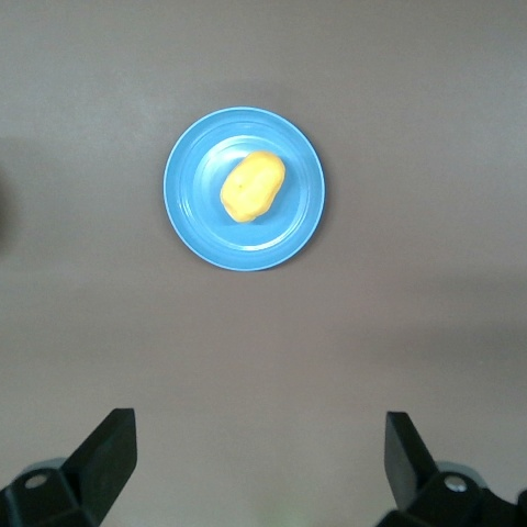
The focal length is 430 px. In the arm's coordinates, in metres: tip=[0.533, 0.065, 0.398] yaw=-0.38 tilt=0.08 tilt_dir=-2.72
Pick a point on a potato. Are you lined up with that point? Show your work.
Potato: at (254, 187)
Going straight down, the gripper lands at: (299, 256)
Gap right in the image ≈ -0.049 m
Gap up in the image ≈ 0.090 m
Image right, in the arm's axes = (cos(yaw), sin(yaw)) = (cos(-0.38), sin(-0.38)) = (0.929, -0.371)
Image up, in the arm's axes = (-sin(yaw), cos(yaw)) = (0.371, 0.929)
Move = gap right · image right + gap up · image up = -0.049 · (0.929, -0.371) + 0.090 · (0.371, 0.929) = (-0.012, 0.102) m
Target = tip + move = (0.533, 0.065) + (-0.012, 0.102) = (0.521, 0.167) m
Distance to move = √((-0.012)² + 0.102²) = 0.103 m
Lined up (within 0.02 m)? 0.103 ≥ 0.02, so no
